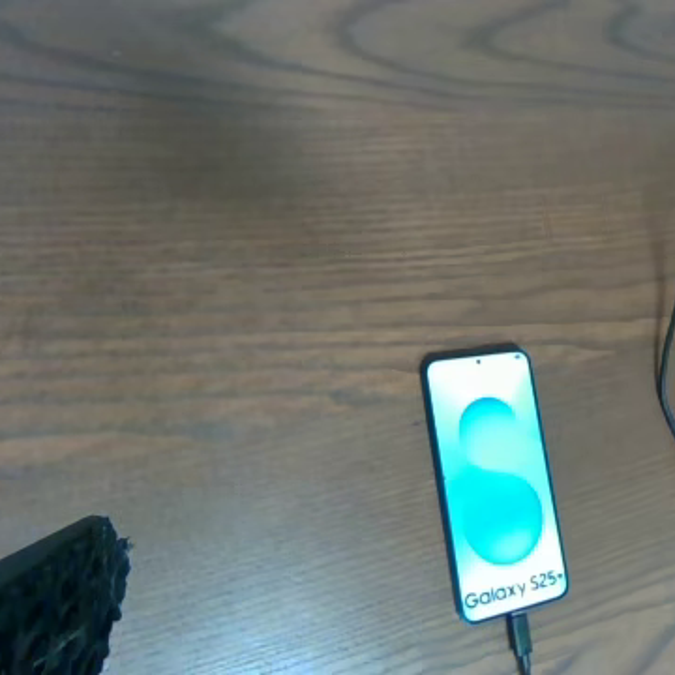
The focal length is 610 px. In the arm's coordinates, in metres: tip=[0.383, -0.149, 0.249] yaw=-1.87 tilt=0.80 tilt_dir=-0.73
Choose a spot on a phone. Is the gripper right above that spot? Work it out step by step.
Phone: at (479, 381)
Spot straight below the gripper: (234, 510)
Gap right in the image ≈ 0.140 m
Gap up in the image ≈ 0.079 m
Image right, in the arm's axes = (cos(yaw), sin(yaw)) = (cos(-1.87), sin(-1.87)) = (-0.295, -0.956)
Image up, in the arm's axes = (-sin(yaw), cos(yaw)) = (0.956, -0.295)
Move = gap right × image right + gap up × image up = 0.140 × (-0.295, -0.956) + 0.079 × (0.956, -0.295) = (0.034, -0.157) m
Goal = tip + move = (0.383, -0.149) + (0.034, -0.157) = (0.417, -0.306) m
Distance to move = √(0.034² + (-0.157)²) = 0.161 m
Lined up (within 0.02 m)? 0.161 ≥ 0.02, so no
